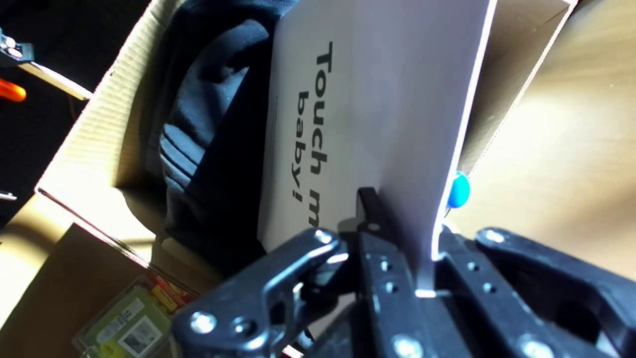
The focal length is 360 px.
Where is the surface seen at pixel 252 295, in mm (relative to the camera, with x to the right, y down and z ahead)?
(-18, 31, 97)

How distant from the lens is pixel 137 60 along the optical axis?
0.342 metres

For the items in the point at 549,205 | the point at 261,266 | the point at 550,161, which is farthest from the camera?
the point at 550,161

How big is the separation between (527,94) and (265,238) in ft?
1.128

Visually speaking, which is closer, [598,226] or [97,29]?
[598,226]

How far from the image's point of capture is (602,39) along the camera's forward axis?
38.6cm

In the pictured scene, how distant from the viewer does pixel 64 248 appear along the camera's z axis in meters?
0.549

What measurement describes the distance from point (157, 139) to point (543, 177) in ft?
1.246

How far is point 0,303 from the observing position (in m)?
0.538

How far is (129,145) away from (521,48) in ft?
1.418

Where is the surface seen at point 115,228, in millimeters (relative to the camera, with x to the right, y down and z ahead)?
(-184, 44, 327)

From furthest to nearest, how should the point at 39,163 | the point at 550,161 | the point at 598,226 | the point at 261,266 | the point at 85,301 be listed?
the point at 39,163 → the point at 85,301 → the point at 550,161 → the point at 598,226 → the point at 261,266

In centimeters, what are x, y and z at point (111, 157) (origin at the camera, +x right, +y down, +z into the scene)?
(-22.4, -2.4, 39.0)

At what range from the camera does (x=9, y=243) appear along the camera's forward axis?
563 millimetres

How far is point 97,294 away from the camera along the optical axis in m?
0.535

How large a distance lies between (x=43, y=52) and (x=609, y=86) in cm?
148.8

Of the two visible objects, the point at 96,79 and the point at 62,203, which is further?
the point at 96,79

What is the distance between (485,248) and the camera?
123 millimetres

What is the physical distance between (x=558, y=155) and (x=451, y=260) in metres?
0.271

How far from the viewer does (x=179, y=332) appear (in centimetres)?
8.2

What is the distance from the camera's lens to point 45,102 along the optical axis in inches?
45.24

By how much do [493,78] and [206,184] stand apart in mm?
327
